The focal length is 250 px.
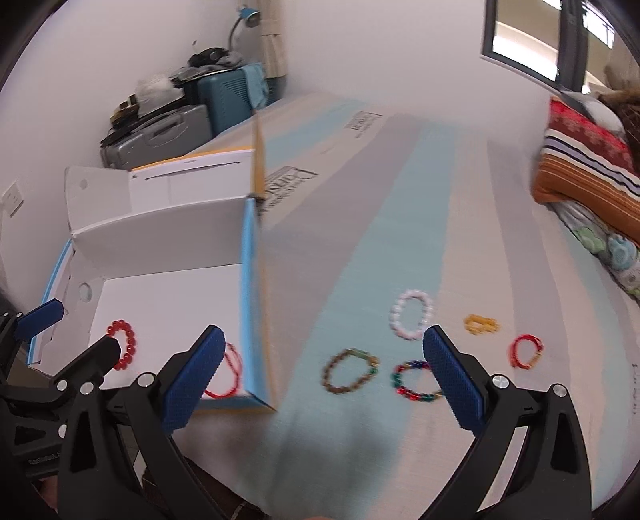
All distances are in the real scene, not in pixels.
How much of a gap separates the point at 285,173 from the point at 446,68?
34.73 inches

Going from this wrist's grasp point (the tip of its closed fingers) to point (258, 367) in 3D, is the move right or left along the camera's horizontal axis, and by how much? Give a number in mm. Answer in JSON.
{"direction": "left", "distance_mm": 56}

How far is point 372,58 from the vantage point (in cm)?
82.9

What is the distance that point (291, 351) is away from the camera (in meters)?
0.28

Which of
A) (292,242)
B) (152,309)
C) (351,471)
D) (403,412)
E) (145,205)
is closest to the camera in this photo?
(351,471)

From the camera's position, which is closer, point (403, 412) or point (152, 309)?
point (403, 412)

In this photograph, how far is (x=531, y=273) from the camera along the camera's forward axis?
1.245ft

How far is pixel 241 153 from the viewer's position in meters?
0.47

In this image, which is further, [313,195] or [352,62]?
[352,62]

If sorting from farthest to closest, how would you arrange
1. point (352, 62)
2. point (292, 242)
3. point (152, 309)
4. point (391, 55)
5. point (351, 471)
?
point (352, 62) > point (391, 55) > point (292, 242) > point (152, 309) > point (351, 471)

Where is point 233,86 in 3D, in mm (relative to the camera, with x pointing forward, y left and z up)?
(814, 405, 753)

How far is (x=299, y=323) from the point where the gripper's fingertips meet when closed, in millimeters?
183

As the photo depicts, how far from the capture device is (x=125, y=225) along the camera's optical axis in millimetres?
260

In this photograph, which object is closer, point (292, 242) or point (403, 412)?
point (403, 412)

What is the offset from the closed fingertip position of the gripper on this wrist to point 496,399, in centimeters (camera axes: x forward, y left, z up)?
(-7.3, -5.4, -0.8)

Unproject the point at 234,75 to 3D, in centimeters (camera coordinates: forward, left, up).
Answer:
(79.2, 39.9, 80.5)

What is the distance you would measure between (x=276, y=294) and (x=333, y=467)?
0.767ft

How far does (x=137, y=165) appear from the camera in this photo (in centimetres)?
59.7

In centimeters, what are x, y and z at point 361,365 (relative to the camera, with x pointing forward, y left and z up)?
(26.7, -4.1, -12.2)

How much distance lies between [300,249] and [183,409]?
33.6 centimetres

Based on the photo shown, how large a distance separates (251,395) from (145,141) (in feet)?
2.86

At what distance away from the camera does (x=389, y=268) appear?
0.37 meters

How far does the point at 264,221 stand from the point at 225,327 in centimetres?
21.9

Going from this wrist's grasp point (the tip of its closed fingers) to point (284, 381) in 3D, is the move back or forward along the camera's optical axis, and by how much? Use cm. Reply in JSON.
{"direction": "forward", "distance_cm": 12.5}

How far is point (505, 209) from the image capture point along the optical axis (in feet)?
1.77

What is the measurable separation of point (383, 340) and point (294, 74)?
51.80 inches

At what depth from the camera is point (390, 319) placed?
0.31m
